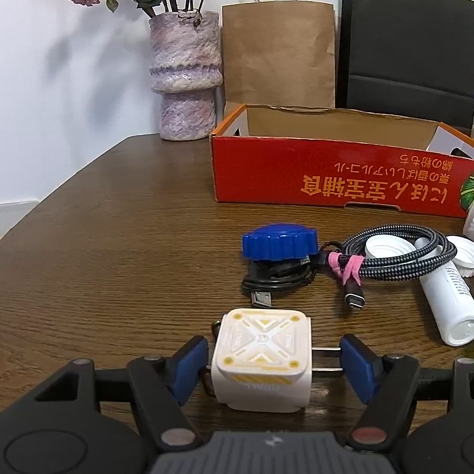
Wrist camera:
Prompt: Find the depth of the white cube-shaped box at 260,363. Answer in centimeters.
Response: 12.6 cm or so.

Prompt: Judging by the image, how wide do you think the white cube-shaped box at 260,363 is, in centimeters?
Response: My estimate is 4.1 cm.

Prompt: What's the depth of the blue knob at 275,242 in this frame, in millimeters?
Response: The blue knob at 275,242 sits about 212 mm away.

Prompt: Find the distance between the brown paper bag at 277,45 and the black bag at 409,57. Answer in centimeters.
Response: Approximately 23.4 cm.

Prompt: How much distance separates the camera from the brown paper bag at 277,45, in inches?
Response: 19.5 in.

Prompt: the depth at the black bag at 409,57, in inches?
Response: Its depth is about 17.8 in.

